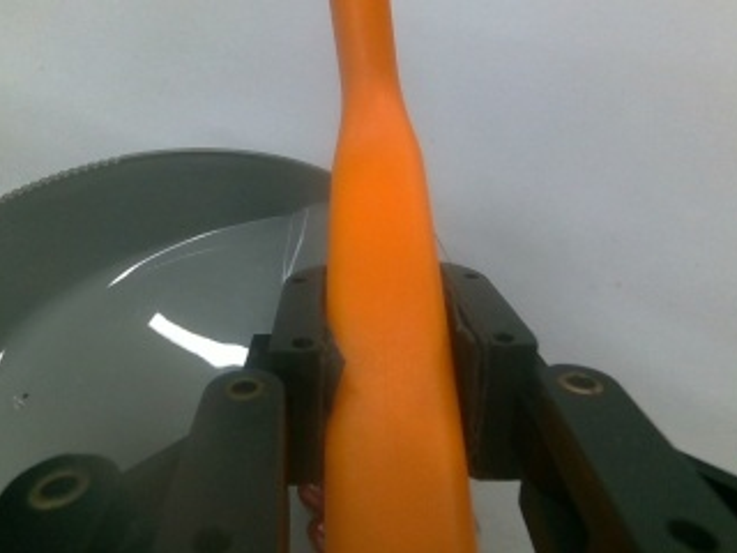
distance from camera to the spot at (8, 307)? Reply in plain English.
About 6 in from the camera.
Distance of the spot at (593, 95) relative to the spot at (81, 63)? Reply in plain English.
About 10 in.
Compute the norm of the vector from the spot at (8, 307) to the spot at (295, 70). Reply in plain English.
Somewhere around 7 in.
